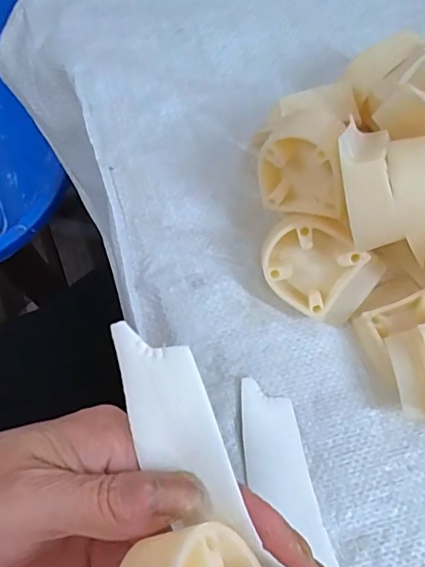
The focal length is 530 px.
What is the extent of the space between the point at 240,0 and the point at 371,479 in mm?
328

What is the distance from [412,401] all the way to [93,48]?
29.3 centimetres

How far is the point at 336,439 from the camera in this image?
0.280 meters

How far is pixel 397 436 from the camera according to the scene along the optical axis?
0.284 m

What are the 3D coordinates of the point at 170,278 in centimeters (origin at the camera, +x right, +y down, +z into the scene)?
(-2.5, -0.2, 31.1)

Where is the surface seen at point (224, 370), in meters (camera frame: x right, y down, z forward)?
(0.007, 0.049, 0.292)

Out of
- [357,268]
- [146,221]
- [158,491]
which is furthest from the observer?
[146,221]

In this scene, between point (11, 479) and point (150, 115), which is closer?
point (11, 479)

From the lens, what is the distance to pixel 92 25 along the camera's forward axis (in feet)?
1.204

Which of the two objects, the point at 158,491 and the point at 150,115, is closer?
the point at 158,491

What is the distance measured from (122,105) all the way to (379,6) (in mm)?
207

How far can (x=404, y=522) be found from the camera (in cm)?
26.6

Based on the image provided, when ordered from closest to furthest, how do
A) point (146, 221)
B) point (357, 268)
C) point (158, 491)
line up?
point (158, 491) < point (357, 268) < point (146, 221)

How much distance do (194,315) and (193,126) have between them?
0.426 feet

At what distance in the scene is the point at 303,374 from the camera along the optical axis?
0.962ft

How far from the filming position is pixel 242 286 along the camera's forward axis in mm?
310

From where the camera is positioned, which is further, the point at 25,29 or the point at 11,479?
the point at 25,29

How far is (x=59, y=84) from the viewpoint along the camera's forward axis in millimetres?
350

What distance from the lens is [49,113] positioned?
0.372 meters

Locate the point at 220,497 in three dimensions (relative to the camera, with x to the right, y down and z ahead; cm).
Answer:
(0.2, 6.5, 15.9)

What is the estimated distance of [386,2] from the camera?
1.330 ft

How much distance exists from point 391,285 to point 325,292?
4.6 cm

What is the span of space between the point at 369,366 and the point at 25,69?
0.299m
